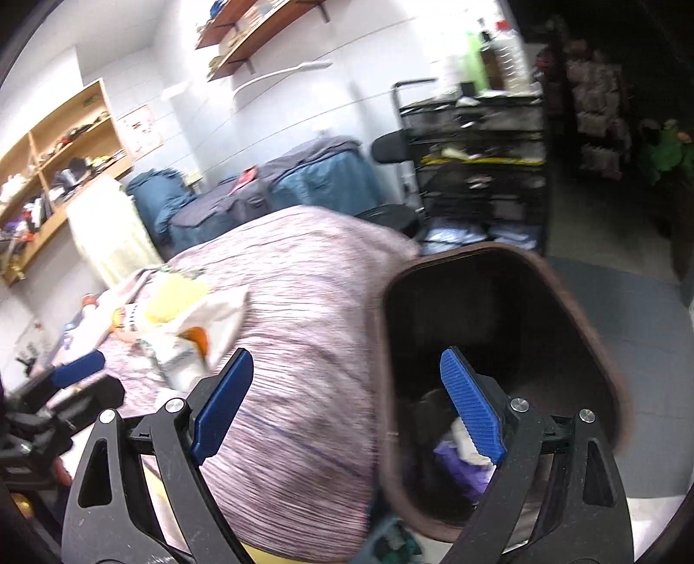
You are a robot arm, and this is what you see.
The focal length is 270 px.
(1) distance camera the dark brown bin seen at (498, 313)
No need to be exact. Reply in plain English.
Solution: The dark brown bin seen at (498, 313) has a depth from the camera of 34 centimetres.
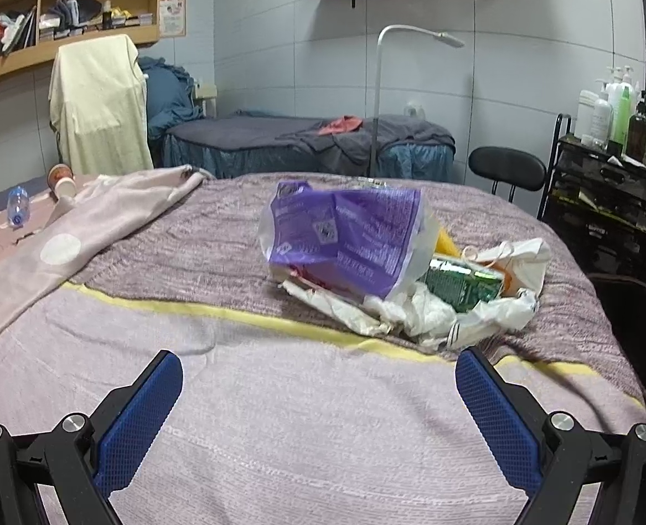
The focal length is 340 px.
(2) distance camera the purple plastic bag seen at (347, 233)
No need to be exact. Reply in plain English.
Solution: The purple plastic bag seen at (347, 233) has a depth from the camera of 26 centimetres.
